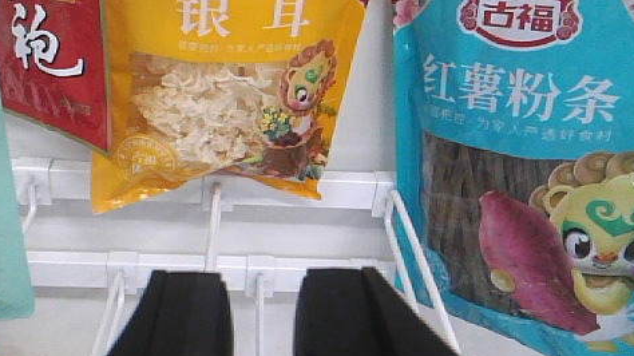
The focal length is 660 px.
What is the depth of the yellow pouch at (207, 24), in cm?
44.5
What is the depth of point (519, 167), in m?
0.438
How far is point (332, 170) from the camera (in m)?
0.553
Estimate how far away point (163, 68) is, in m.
0.427
